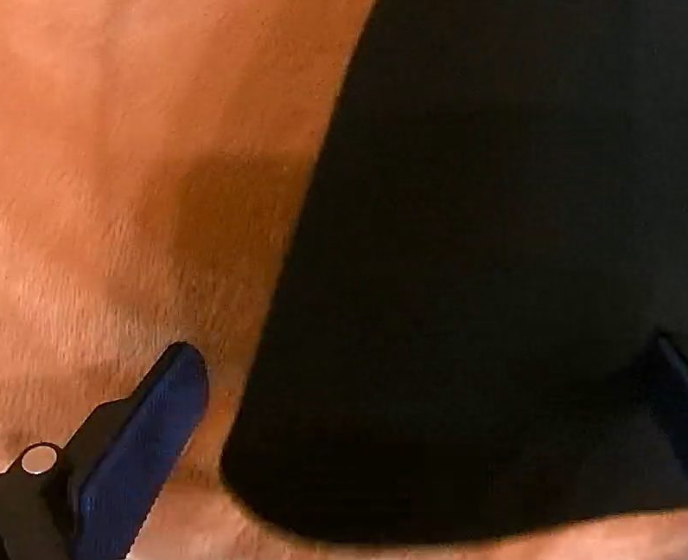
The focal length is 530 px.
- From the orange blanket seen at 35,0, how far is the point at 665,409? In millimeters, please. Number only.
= 172
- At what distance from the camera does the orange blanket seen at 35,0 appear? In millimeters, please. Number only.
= 100
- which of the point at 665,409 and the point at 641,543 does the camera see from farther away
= point at 641,543
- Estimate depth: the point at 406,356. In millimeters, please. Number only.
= 105
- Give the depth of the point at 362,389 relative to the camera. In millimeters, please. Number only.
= 105
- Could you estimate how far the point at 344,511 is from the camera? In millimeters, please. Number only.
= 109
